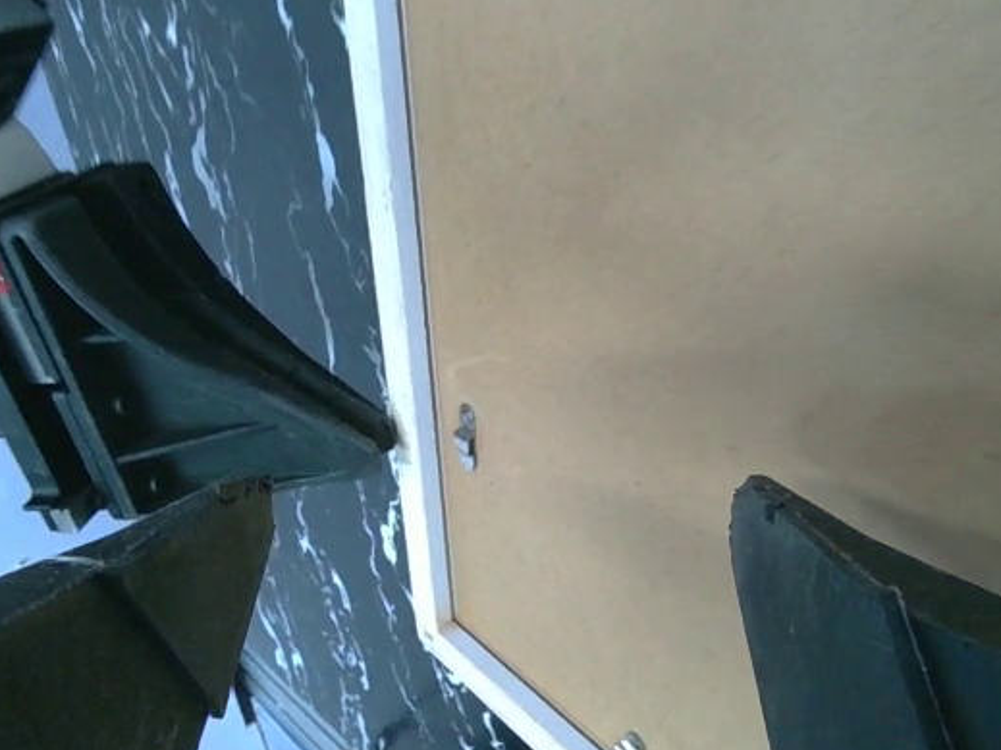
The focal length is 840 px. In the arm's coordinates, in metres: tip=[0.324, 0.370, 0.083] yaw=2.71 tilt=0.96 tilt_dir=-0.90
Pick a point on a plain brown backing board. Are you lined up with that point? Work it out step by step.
Plain brown backing board: at (886, 187)
Going straight down, the gripper lands at: (724, 389)
Gap right in the picture: about 0.027 m
Gap up in the picture: about 0.049 m
Picture right, in the arm's axes = (cos(yaw), sin(yaw)) = (cos(2.71), sin(2.71)) = (-0.908, 0.418)
Picture up, in the arm's axes = (-sin(yaw), cos(yaw)) = (-0.418, -0.908)
Move = gap right * picture right + gap up * picture up = 0.027 * (-0.908, 0.418) + 0.049 * (-0.418, -0.908) = (-0.045, -0.033) m
Goal = tip + move = (0.324, 0.370) + (-0.045, -0.033) = (0.279, 0.337) m
Length of the move = sqrt((-0.045)^2 + (-0.033)^2) = 0.056 m
Lined up (within 0.02 m)? 0.056 >= 0.02, so no
